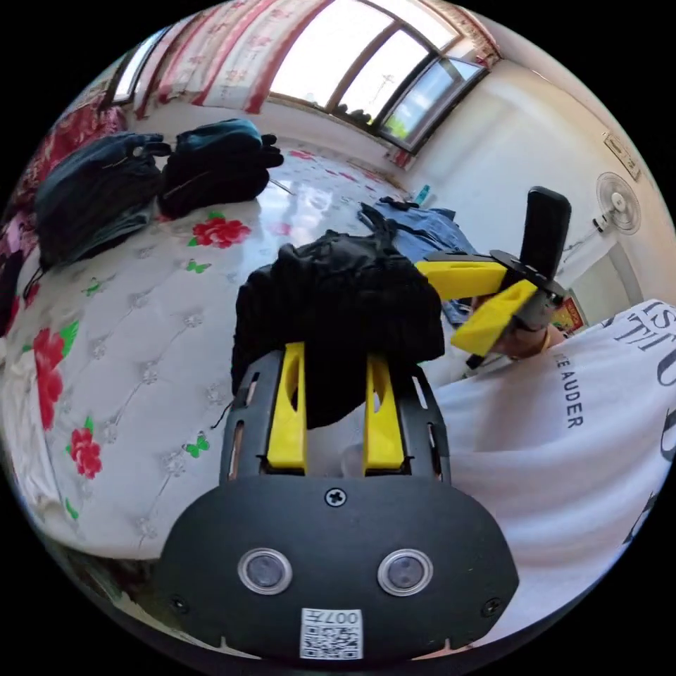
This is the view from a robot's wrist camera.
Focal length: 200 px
Input: depth of pixel (401, 232)
Output: 75.7 cm.
Input: So is pixel (316, 194) further from the camera than 100 cm, would you say? Reply YES or NO.
Output: NO.
Input: Which is farther away in this picture, pixel (367, 496) or pixel (183, 227)?
Output: Pixel (183, 227).
Input: Let me know the depth of pixel (489, 220).
Output: 116.6 cm.
Input: What's the depth to pixel (215, 401)?
Output: 22.0 cm.
Input: Say the depth of pixel (303, 209).
Output: 53.8 cm.
Input: What is the Euclidean distance between pixel (489, 220) and pixel (401, 232)?
Output: 116.2 cm.
